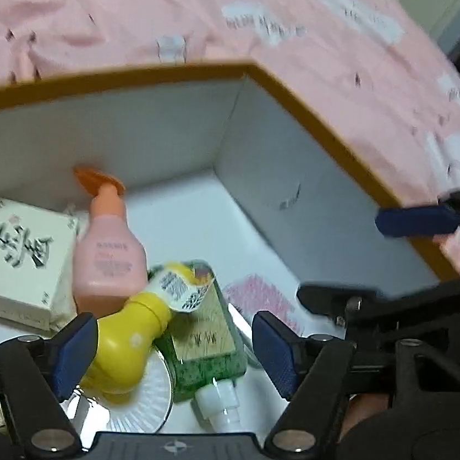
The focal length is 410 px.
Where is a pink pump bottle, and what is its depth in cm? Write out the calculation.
Pixel: (110, 273)
Opposite edges: (77, 242), (139, 242)
Size in pixels = 139 - 77 = 62 px
Actual size: about 3.7 cm
Depth = focal length * actual size / size in pixels = 410 * 3.7 / 62 = 24.5 cm
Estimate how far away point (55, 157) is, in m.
0.255
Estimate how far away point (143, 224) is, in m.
0.305
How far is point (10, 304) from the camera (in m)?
0.216
